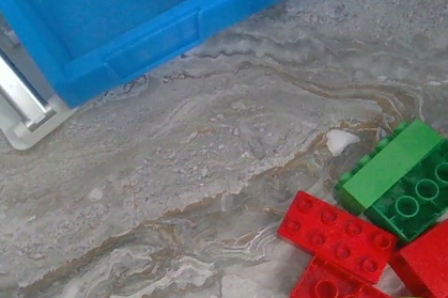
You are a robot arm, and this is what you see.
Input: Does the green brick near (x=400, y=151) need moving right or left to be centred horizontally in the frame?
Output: left
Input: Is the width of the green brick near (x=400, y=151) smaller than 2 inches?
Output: yes
